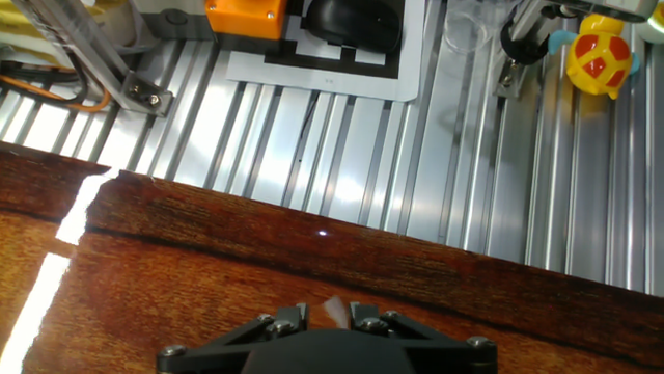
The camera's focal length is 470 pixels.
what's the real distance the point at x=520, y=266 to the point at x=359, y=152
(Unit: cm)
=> It comes to 19.4 cm.
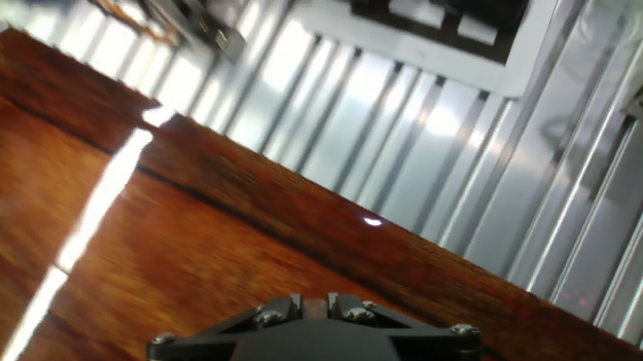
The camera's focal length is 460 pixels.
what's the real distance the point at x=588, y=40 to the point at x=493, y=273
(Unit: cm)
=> It comes to 22.5 cm.
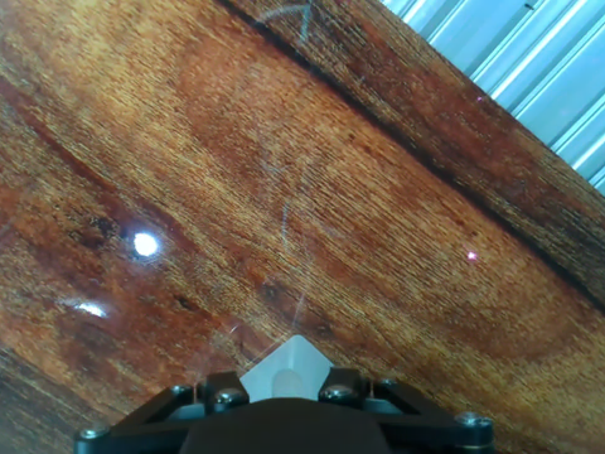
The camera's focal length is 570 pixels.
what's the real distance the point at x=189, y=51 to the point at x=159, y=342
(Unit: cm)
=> It comes to 24.3 cm.
